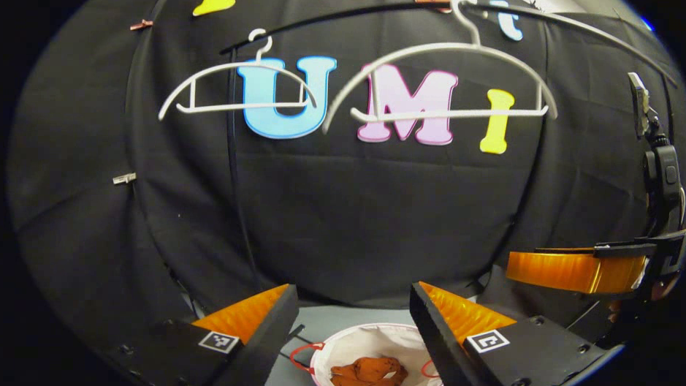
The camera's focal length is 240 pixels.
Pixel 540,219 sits 75 cm from the camera.
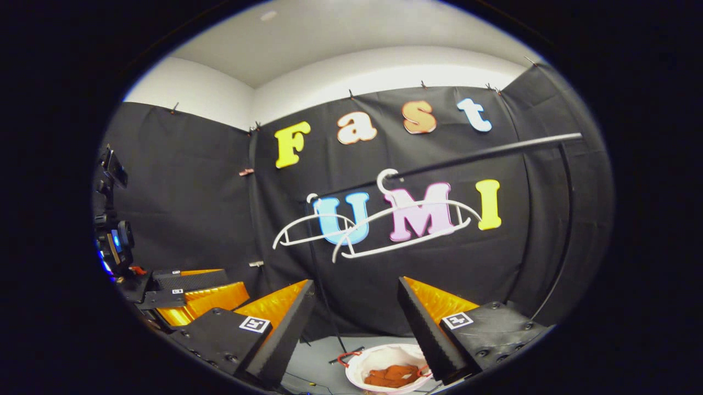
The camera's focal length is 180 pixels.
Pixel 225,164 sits 92 cm from the camera.
